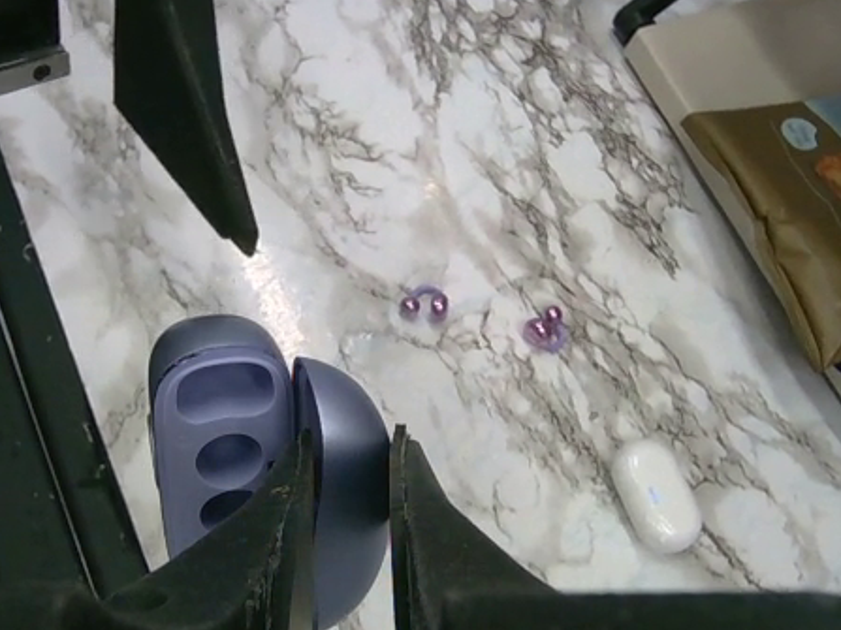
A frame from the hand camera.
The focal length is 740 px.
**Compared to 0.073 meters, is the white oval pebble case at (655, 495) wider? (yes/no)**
No.

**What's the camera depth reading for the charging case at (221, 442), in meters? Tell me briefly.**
0.147 meters or so.

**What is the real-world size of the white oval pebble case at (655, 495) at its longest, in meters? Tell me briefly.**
Around 0.067 meters, longest side.

